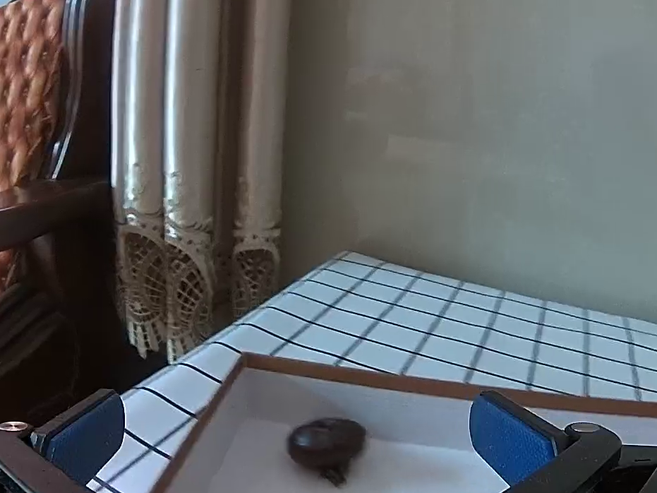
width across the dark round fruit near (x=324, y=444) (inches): 1.3
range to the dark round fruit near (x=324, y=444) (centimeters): 26.7
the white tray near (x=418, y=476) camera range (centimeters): 27.6
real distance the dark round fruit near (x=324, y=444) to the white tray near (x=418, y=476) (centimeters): 6.0
